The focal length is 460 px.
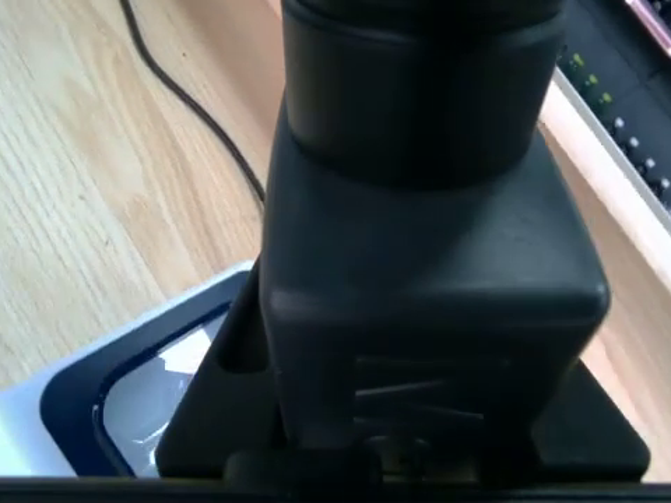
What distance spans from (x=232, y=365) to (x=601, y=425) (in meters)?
0.064

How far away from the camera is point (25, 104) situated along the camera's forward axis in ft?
0.724

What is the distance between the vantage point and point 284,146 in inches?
2.48

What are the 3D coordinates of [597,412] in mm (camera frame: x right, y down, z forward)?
(43, 26, 73)

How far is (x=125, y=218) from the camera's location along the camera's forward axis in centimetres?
23.0

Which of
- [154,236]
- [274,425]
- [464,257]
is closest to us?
[464,257]

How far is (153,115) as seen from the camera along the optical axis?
28.0cm

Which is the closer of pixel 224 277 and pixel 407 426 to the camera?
pixel 407 426

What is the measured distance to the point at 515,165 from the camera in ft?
0.196

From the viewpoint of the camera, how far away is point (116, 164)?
243mm

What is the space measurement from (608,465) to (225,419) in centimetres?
6.0

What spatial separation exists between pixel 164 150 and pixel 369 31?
0.828 feet

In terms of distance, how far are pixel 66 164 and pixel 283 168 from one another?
8.07 inches

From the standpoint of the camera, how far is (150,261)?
22.8 cm

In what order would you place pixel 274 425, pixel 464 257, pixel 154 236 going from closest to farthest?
pixel 464 257 → pixel 274 425 → pixel 154 236

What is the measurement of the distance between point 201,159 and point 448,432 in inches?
10.24

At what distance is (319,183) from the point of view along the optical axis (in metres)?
0.058

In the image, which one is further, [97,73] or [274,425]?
[97,73]

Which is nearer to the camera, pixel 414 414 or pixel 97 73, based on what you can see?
pixel 414 414

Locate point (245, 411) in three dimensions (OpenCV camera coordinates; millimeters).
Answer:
(-15, 27, 77)

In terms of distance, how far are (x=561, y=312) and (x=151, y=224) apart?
0.742 ft

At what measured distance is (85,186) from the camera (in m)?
0.223

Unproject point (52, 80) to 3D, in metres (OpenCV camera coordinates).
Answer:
(-0.148, -0.090, 0.238)
